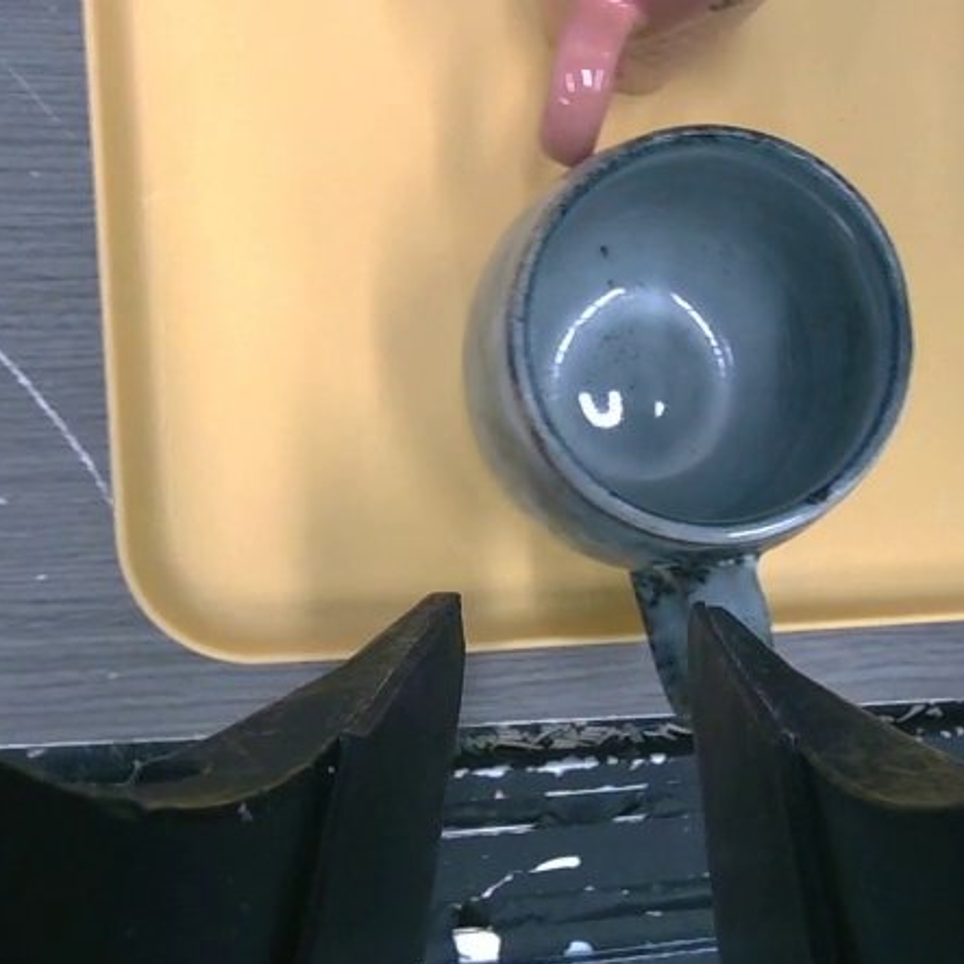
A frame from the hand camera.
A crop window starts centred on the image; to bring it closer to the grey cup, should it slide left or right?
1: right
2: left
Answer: 1
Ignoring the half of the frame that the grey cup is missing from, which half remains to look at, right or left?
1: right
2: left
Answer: 1
